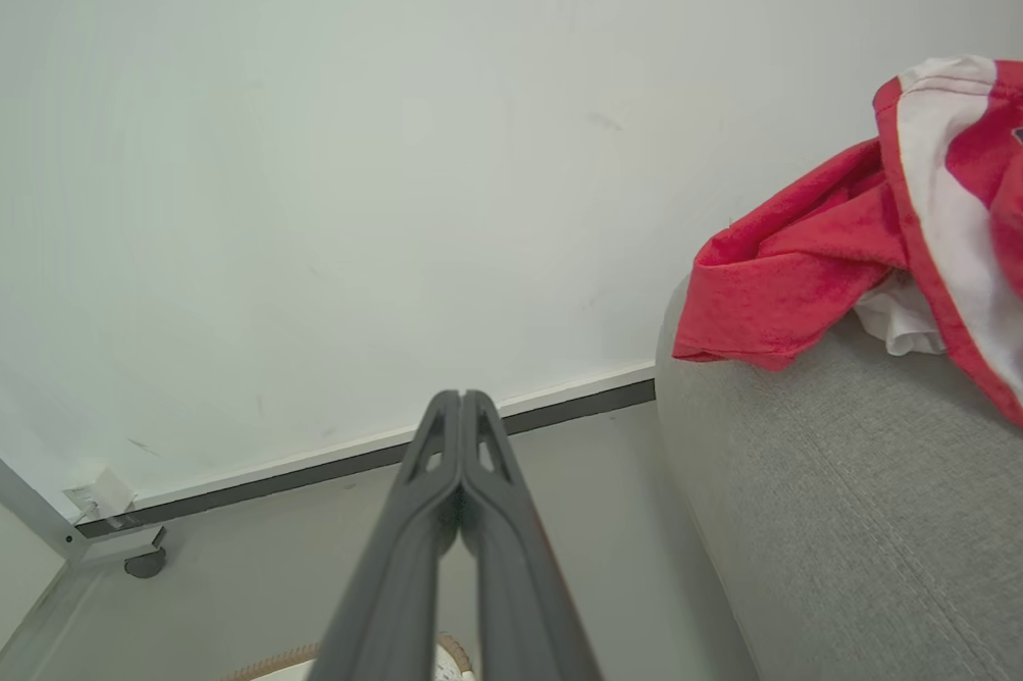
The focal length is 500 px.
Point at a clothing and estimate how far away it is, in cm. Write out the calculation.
Location: (916, 253)
Endpoints: (906, 353), (985, 58)
Size in the image = sqrt((985 - 906)^2 + (353 - 58)^2) = 305 px
Real size ≈ 13.6 cm
Distance = focal length * real size / size in the image = 500 * 13.6 / 305 = 22.3 cm
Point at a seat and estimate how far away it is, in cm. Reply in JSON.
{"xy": [886, 538], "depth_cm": 21.0}
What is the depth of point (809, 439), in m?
0.262
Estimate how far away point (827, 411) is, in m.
0.260
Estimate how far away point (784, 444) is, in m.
0.274
